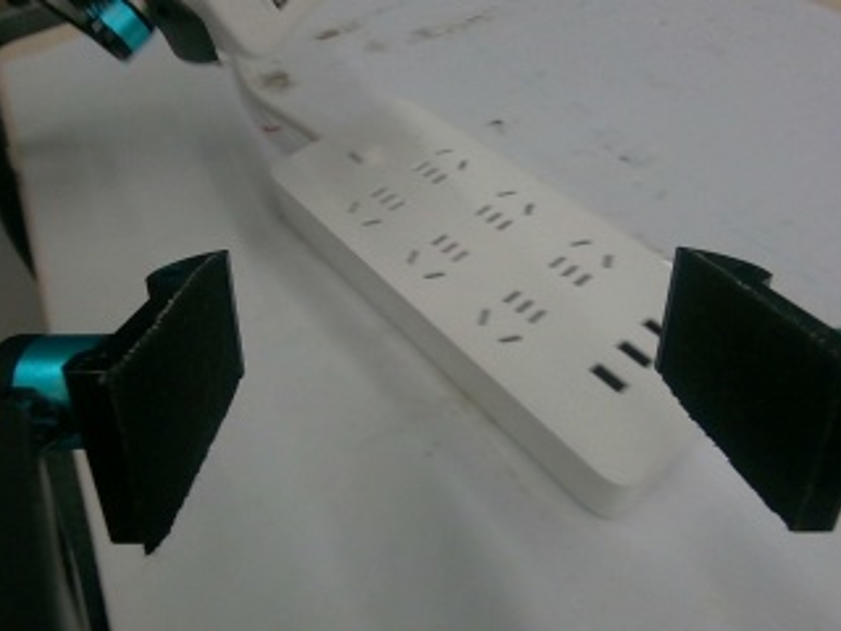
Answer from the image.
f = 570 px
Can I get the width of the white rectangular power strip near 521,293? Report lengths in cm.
It's about 8.9 centimetres across.

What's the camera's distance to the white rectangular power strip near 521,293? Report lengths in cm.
21.8 centimetres or so.

